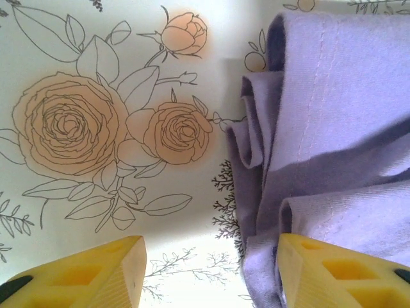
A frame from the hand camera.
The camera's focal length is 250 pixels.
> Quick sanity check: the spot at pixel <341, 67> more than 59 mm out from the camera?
Yes.
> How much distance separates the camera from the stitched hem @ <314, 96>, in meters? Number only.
0.092
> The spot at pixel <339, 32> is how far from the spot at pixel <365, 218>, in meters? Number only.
0.071
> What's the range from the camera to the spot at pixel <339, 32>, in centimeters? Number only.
8.7
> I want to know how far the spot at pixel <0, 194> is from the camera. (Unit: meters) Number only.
0.092
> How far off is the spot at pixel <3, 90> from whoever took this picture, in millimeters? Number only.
89
